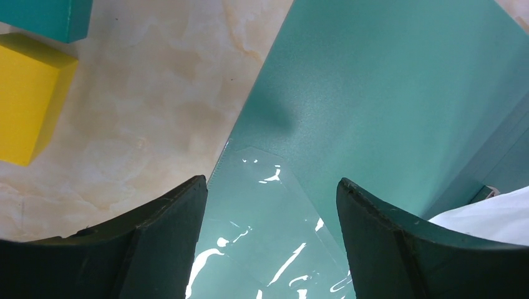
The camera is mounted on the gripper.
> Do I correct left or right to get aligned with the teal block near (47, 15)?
It's left for the teal block near (47, 15).
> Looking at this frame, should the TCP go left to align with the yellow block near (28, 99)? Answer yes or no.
yes
